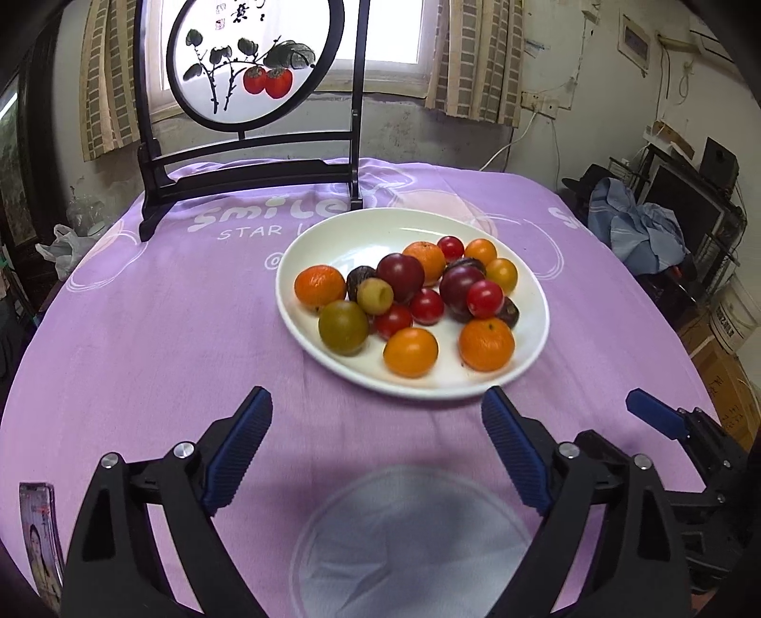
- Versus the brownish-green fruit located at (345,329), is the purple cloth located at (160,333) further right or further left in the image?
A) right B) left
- B)
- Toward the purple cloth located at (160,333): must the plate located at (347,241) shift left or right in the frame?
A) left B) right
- A)
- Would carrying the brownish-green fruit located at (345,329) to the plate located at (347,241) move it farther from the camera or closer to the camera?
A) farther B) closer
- A)
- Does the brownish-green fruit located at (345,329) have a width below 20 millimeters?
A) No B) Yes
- A)
